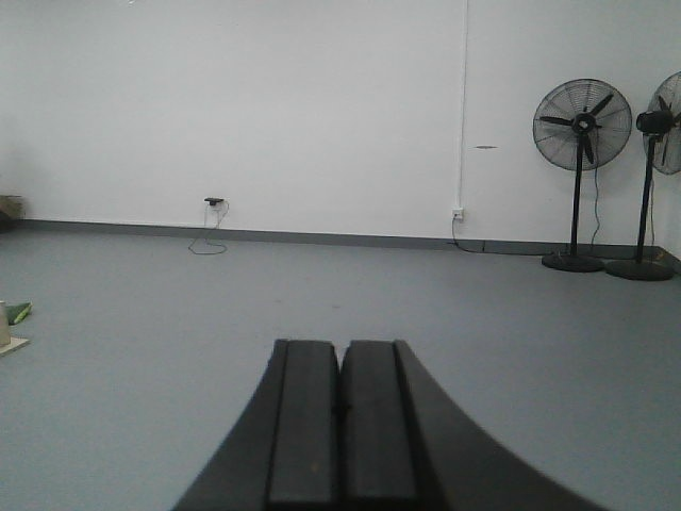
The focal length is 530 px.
**how far away is the point at (458, 338) from the camera in this shot
Reply in plain English.**
The depth is 253 cm.

**Camera distance of the point at (626, 64)? Reply in plain English.**
That's 362 cm.

**Give the depth of the point at (51, 87) relative to the camera. Reply in plain English.**
Roughly 480 cm.

**How far into the scene is the point at (293, 192), counting from the camera? Reply in plain English.**
443 cm or so.

**For this image, determine the depth of the point at (66, 463). Reply in plain English.**
165 cm, roughly.

**Compute the depth of the point at (513, 70) in camera coordinates. Reply in plain English.**
Around 380 cm.

**Looking at this photo, what's the depth of the point at (111, 345)? Reply in plain English.**
About 251 cm from the camera.

**Work out how far the point at (458, 338) is from the point at (51, 87). Reply in plain English.**
Straight line: 430 cm.

